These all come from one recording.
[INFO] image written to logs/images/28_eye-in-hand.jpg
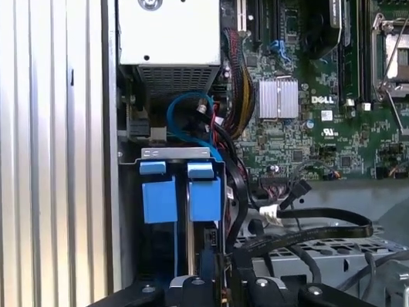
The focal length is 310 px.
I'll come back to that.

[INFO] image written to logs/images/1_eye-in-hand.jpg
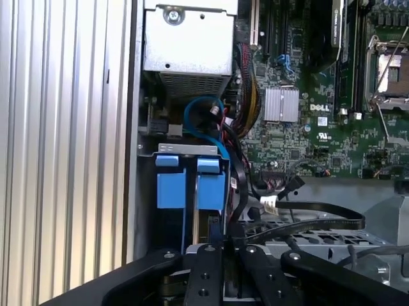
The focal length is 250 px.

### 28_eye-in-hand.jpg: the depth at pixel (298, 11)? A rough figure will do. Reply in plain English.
It's about 0.35m away.

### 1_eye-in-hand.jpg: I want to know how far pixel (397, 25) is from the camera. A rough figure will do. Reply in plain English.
The camera is 0.33m from pixel (397, 25).

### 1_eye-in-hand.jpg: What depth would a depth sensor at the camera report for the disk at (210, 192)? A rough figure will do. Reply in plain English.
The depth is 0.19m.

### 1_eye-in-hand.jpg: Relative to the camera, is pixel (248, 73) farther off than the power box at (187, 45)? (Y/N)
Y.

